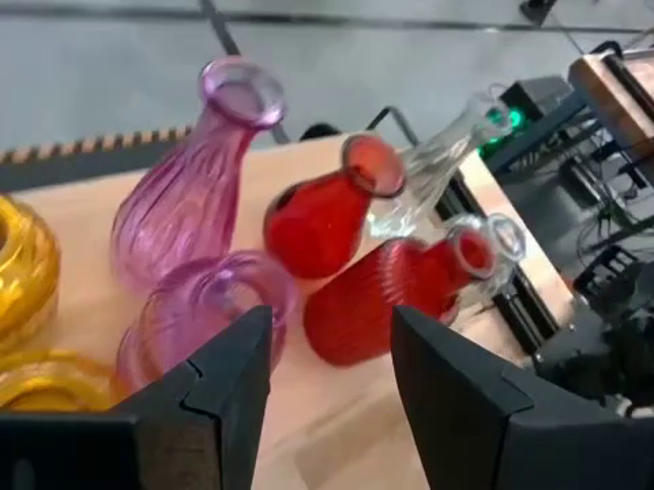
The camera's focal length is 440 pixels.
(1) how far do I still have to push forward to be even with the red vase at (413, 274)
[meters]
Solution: 0.118 m from the fingertips.
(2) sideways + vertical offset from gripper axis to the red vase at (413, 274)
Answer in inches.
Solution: Move the gripper 2.0 in to the right and 1.4 in down.
